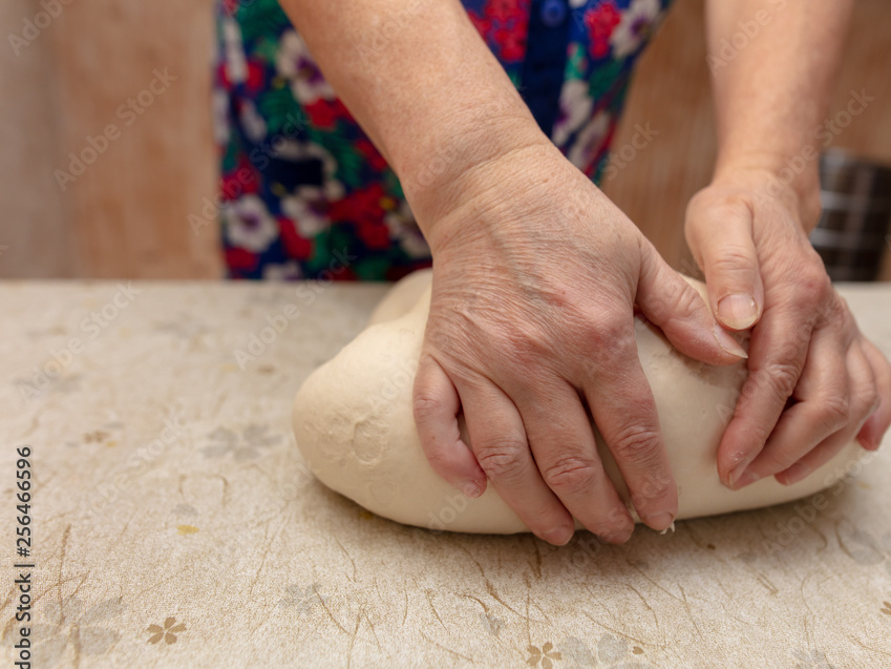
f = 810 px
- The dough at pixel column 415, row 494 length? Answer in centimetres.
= 28.0
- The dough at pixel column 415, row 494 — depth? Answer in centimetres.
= 39.5
